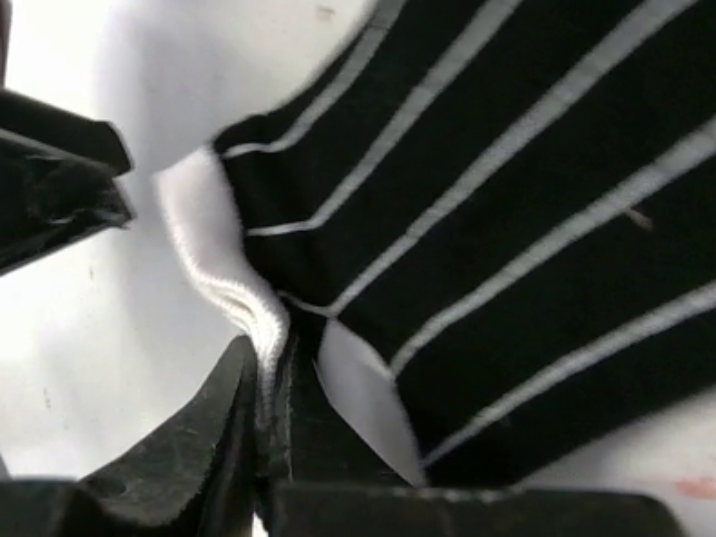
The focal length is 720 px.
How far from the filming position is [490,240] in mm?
115

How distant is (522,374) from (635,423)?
0.017 meters

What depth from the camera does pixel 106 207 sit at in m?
0.150

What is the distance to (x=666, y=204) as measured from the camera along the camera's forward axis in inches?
3.72

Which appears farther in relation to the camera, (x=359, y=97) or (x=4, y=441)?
(x=4, y=441)

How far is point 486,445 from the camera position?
0.388ft

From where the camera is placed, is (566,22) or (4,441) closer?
(566,22)

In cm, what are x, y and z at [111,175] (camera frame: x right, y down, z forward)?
(-5.3, -2.0, 14.9)

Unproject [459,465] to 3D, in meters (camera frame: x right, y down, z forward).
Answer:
(0.017, 0.033, 0.123)

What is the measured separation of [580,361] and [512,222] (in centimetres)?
2.3

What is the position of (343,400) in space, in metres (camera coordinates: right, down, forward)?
(-0.003, 0.025, 0.136)

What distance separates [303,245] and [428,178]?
0.032 meters

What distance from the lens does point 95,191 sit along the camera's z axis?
148 mm

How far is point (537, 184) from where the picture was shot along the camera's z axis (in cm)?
10.8

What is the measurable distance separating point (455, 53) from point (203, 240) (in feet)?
0.207

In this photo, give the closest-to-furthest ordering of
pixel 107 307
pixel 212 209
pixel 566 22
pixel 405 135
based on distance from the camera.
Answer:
pixel 566 22 → pixel 405 135 → pixel 212 209 → pixel 107 307

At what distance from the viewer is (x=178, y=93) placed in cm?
18.6

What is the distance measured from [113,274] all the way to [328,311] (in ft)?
0.383

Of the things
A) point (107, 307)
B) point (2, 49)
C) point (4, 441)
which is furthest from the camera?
point (4, 441)

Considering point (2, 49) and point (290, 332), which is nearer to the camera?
point (290, 332)

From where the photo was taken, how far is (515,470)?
0.116m

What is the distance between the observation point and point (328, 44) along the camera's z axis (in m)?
0.142

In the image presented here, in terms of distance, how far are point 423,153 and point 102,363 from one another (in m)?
0.169
